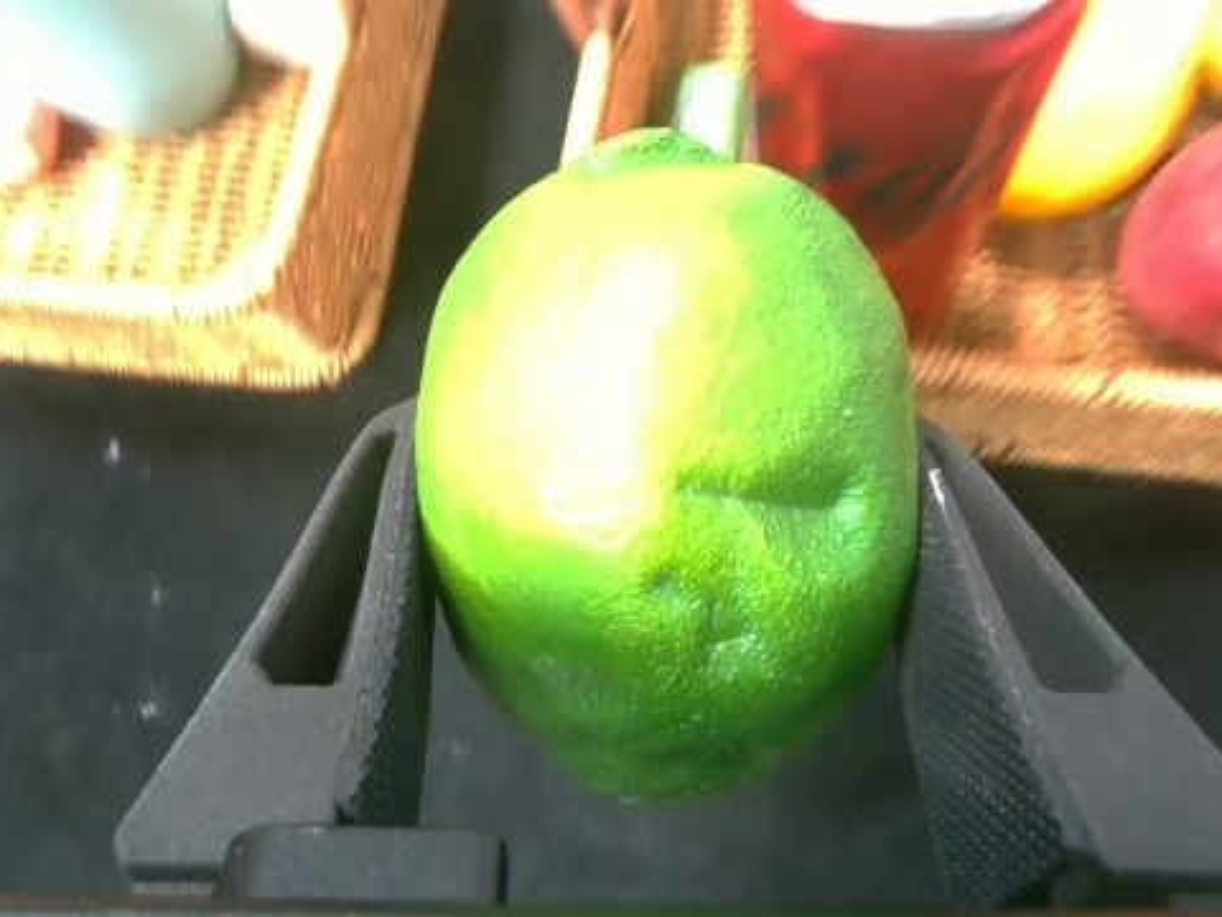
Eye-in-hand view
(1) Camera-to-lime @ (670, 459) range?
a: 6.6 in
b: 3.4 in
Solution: b
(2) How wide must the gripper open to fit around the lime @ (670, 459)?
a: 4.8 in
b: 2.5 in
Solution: b
